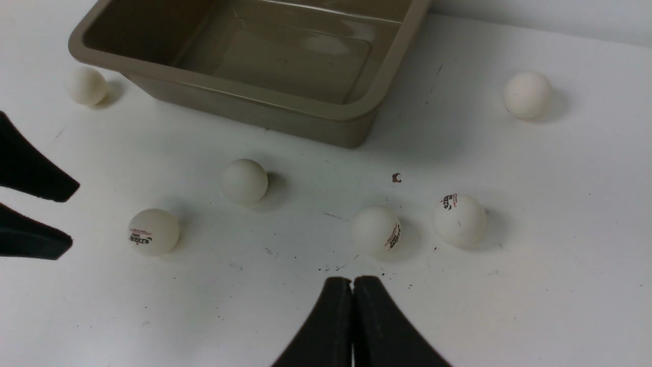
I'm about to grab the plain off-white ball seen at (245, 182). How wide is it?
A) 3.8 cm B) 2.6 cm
A
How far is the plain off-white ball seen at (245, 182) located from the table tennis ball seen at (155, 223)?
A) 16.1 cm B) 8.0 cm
B
